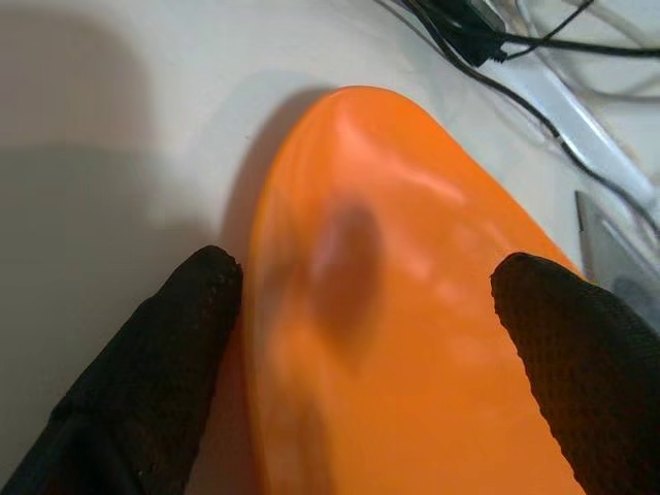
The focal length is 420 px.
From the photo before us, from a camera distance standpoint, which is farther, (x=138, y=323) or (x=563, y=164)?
(x=563, y=164)

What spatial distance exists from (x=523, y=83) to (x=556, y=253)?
259 mm

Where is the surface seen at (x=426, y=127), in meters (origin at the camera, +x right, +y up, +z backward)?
(0.042, 0.055, -0.185)

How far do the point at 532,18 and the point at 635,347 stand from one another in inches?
15.38

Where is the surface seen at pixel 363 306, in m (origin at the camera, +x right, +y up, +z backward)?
(0.010, -0.019, -0.140)

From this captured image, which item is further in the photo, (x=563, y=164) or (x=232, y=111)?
(x=563, y=164)

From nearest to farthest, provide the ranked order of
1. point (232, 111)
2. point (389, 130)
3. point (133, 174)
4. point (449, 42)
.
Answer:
point (133, 174) < point (232, 111) < point (389, 130) < point (449, 42)

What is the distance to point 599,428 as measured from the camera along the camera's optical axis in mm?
65

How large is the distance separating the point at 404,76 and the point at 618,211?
0.297 meters

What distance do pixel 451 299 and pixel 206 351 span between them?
12.2cm

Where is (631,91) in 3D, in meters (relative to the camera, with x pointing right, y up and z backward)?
(0.282, 0.151, -0.388)

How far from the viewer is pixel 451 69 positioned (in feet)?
1.091

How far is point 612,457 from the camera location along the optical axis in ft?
0.206

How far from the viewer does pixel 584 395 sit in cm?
6.9

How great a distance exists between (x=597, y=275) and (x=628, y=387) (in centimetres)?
30.7

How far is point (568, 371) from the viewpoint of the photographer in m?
0.073

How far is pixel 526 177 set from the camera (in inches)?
12.73

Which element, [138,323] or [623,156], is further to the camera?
[623,156]

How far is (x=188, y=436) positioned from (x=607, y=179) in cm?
48.7

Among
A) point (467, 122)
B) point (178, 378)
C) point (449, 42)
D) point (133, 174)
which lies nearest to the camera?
point (178, 378)

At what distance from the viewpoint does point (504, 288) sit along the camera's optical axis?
98 millimetres

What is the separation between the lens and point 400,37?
29.8 cm

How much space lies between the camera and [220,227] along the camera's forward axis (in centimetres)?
11.9
